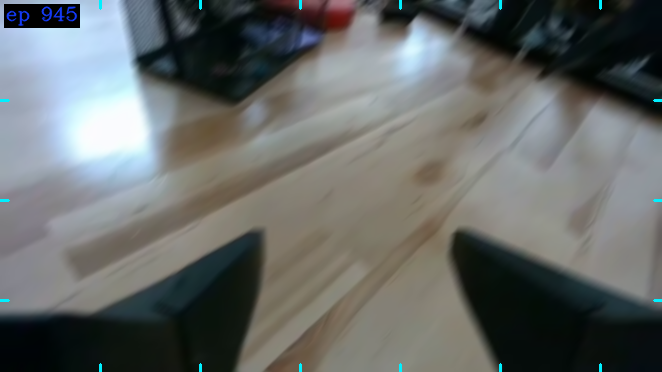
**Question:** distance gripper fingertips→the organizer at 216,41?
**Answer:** roughly 28.2 centimeters

